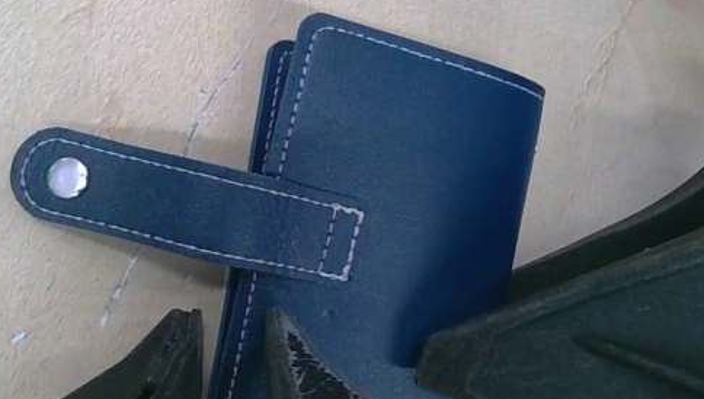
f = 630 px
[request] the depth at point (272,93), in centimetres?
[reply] Depth: 16.0 cm.
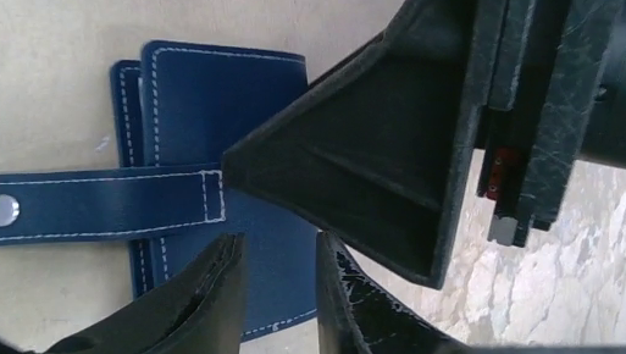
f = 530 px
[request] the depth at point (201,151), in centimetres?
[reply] Depth: 17.6 cm.
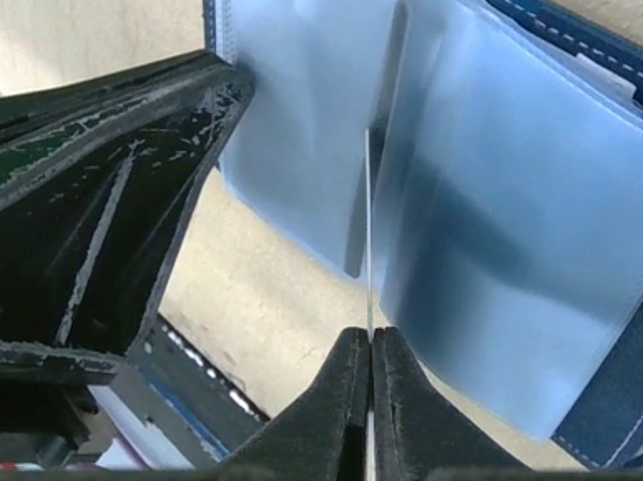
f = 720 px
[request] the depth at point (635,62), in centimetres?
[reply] Depth: 12.2 cm.
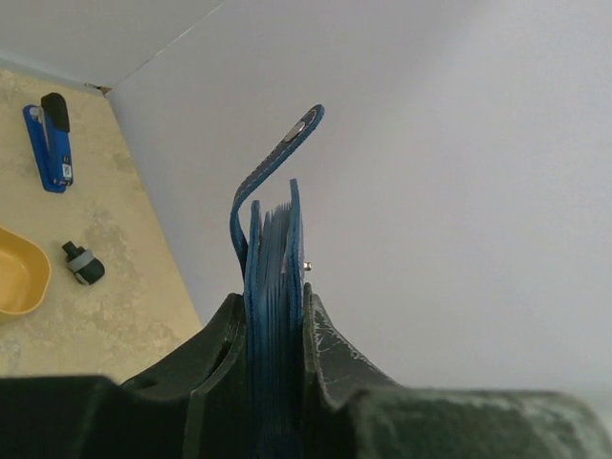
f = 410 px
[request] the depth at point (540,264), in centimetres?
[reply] Depth: 64.7 cm.
